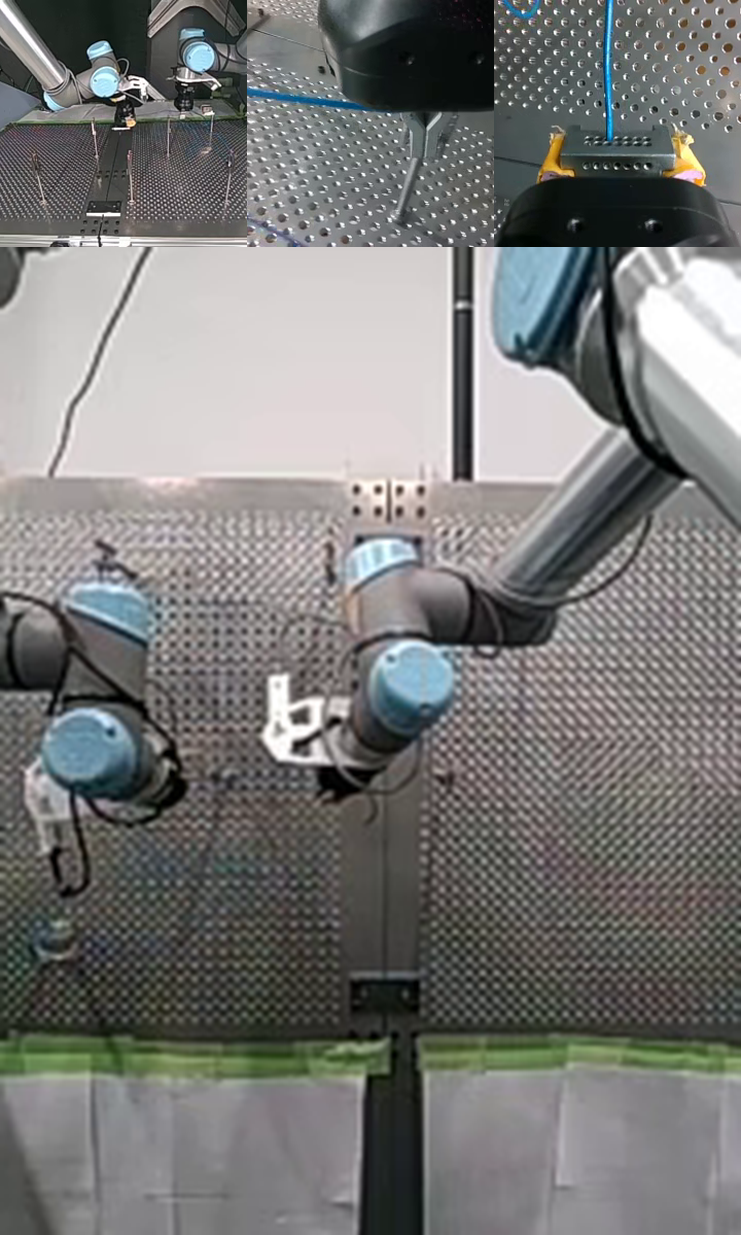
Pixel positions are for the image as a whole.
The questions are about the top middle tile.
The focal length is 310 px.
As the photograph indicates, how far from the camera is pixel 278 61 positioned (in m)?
0.45

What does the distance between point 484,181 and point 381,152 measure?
0.12 meters

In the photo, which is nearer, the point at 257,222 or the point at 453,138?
the point at 257,222

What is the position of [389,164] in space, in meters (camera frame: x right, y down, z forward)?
(0.021, 0.045, 0.341)

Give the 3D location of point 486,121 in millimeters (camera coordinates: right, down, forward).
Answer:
(156, -2, 410)

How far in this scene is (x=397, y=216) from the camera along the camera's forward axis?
0.29m

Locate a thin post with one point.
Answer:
[408, 187]

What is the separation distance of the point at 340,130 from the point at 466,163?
6.02 inches

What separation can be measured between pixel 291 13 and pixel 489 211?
43.7 cm

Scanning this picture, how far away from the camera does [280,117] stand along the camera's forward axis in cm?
37.3

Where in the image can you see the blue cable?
[271,95]

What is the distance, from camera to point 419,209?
0.31 metres

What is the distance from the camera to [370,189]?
0.32m

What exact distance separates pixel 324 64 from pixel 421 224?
0.27m

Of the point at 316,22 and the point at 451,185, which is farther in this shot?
the point at 316,22

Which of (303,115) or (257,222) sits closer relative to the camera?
(257,222)

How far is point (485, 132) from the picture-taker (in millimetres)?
397

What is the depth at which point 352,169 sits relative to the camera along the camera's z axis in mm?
332

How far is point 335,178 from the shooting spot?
12.65 inches
